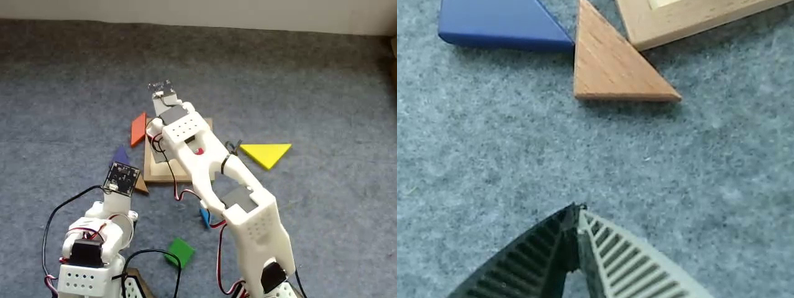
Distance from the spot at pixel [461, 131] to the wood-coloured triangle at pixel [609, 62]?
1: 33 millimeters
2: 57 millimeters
2
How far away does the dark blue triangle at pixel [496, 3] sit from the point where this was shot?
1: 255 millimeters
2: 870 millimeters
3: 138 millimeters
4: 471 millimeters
3
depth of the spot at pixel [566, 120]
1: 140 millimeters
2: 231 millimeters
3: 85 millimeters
1
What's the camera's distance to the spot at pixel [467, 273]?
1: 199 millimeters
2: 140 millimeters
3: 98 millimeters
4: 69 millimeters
2
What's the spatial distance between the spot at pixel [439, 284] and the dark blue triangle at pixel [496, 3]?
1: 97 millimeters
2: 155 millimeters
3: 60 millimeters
1
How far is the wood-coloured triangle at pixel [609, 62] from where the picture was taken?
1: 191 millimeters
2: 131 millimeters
2
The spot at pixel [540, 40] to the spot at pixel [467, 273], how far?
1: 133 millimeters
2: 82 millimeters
2
